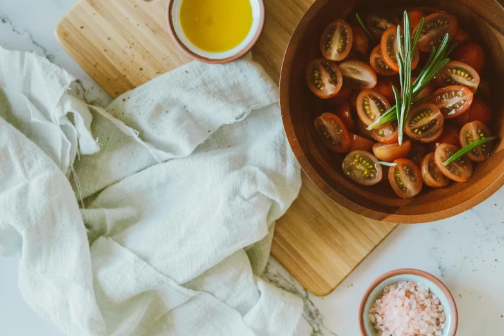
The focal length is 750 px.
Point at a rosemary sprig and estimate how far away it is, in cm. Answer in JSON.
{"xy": [421, 79], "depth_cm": 50.9}
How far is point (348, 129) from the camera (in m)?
0.544
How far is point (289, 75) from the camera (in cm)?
52.0
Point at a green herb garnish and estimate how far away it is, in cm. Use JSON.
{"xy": [468, 149], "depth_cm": 51.5}
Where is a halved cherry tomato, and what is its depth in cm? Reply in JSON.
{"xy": [458, 75], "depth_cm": 52.4}
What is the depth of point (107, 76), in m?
0.574
